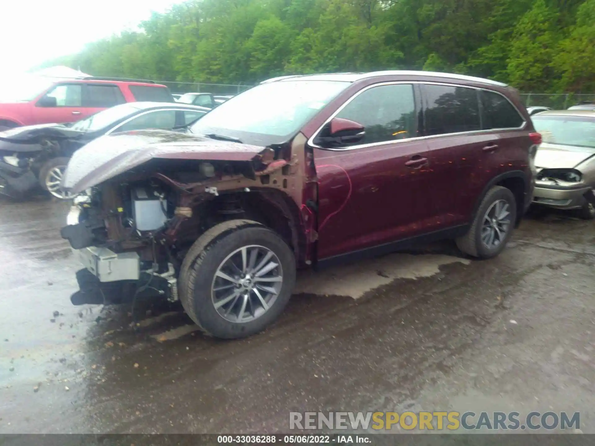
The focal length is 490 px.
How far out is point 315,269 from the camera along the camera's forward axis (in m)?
4.20

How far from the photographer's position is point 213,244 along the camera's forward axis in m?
3.48

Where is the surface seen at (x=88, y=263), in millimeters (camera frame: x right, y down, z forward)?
(-1511, 293, 3537)

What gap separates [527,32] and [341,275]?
82.3 feet

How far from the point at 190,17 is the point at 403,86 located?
4904cm

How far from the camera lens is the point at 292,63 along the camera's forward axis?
31.6 m

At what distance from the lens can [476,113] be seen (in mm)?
5215

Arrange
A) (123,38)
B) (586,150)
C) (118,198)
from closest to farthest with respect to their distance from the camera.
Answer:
(118,198) → (586,150) → (123,38)

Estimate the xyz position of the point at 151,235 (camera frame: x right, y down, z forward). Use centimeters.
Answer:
(-105, 9, 349)

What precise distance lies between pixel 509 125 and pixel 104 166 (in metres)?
4.42

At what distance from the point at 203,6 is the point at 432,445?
168 feet

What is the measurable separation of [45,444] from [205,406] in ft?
2.89

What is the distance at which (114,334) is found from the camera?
375 centimetres

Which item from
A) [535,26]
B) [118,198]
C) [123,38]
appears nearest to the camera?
[118,198]

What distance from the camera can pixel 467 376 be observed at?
3395mm

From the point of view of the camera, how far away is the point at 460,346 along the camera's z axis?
378 centimetres

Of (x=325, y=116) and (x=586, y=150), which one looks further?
(x=586, y=150)

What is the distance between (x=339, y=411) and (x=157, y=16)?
55670 mm

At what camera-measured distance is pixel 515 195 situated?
580 cm

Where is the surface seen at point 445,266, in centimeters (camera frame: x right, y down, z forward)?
(166, 49, 548)

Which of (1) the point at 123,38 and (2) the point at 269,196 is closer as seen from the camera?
(2) the point at 269,196

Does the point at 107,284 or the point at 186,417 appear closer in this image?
the point at 186,417

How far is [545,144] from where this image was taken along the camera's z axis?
8.30 m
